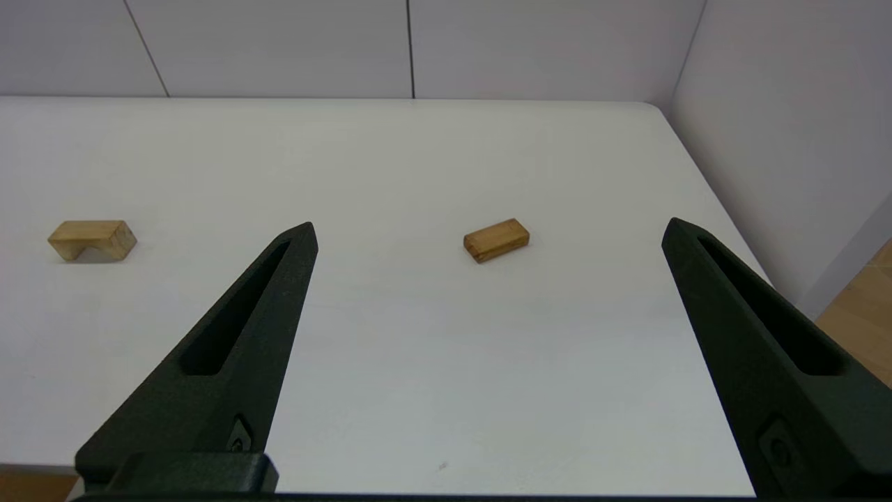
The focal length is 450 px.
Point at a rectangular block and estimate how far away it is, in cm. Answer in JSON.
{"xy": [496, 239], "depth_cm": 43.9}
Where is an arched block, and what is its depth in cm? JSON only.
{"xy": [91, 239], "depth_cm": 42.2}
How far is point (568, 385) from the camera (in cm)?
33.9
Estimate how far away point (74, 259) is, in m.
0.447
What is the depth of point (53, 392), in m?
0.340
